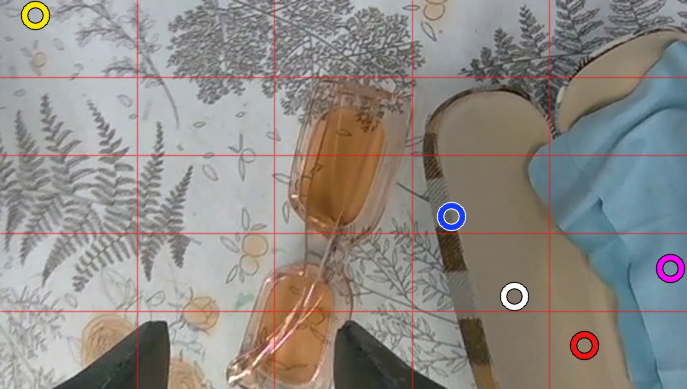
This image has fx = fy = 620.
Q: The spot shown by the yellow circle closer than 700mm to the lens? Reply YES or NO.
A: YES
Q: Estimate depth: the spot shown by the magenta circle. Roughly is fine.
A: About 234mm
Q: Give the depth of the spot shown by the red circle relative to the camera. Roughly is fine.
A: About 254mm
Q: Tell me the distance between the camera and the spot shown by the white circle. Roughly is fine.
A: About 236mm
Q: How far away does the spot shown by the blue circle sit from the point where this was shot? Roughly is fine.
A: About 221mm
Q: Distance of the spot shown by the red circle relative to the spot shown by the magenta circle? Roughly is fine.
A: About 44mm
